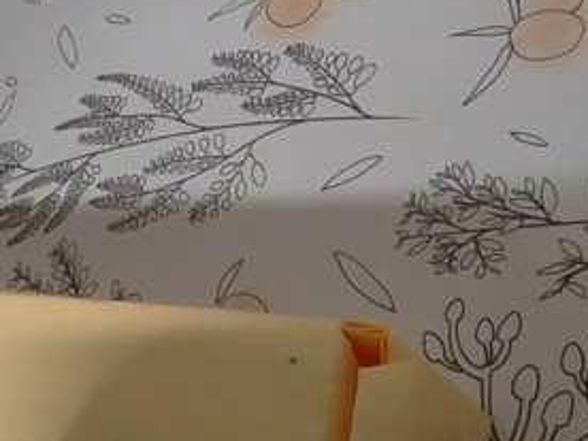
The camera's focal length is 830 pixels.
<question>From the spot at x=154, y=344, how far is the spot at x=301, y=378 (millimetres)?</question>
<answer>roughly 20mm</answer>
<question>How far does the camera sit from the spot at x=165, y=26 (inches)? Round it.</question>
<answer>roughly 7in</answer>
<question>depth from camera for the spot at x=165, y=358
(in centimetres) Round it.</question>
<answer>roughly 10cm</answer>
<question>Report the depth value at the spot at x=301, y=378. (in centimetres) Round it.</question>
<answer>roughly 9cm</answer>
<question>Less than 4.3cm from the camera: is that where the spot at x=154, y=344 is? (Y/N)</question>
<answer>N</answer>
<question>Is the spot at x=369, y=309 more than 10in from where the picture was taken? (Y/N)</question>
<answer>N</answer>
